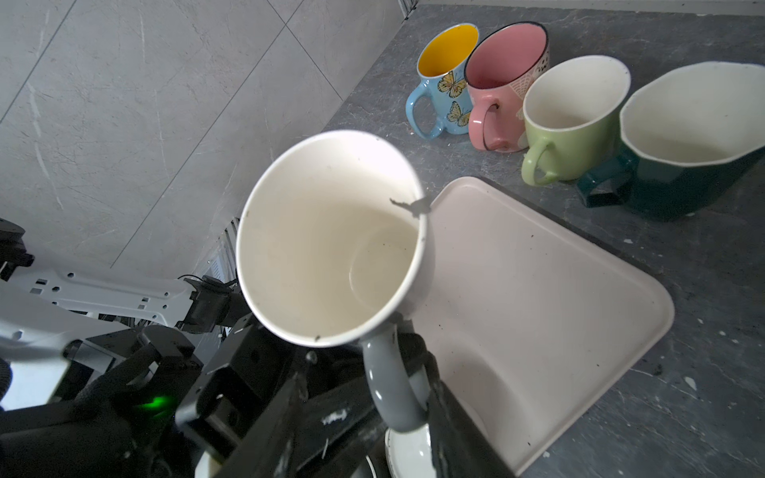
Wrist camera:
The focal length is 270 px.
Which side should the gripper move toward to increase its distance from the pink mug at pixel [508, 60]? Left.
Which vertical image direction gets the gripper lined up with the blue butterfly mug at pixel [444, 55]? Up.
Should the gripper move up or down in the image if it needs to get away from the pink mug at pixel [508, 60]? Down.
Gripper needs clearance from the blue butterfly mug at pixel [444, 55]. Right or left? Left.
